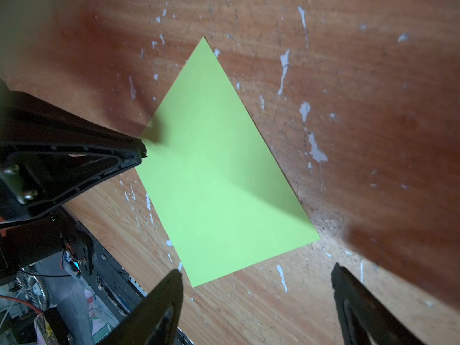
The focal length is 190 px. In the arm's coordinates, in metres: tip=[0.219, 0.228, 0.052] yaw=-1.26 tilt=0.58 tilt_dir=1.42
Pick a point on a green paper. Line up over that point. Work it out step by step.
Green paper: at (232, 214)
Spot straight below the gripper: (289, 238)
Gap right in the image ≈ -0.047 m
Gap up in the image ≈ 0.005 m
Image right, in the arm's axes = (cos(yaw), sin(yaw)) = (cos(-1.26), sin(-1.26)) = (0.306, -0.952)
Image up, in the arm's axes = (-sin(yaw), cos(yaw)) = (0.952, 0.306)
Move = gap right × image right + gap up × image up = -0.047 × (0.306, -0.952) + 0.005 × (0.952, 0.306) = (-0.010, 0.046) m
Goal = tip + move = (0.219, 0.228) + (-0.010, 0.046) = (0.209, 0.274) m
Distance to move = √((-0.010)² + 0.046²) = 0.047 m
Already lined up (within 0.02 m)? 0.047 ≥ 0.02, so no
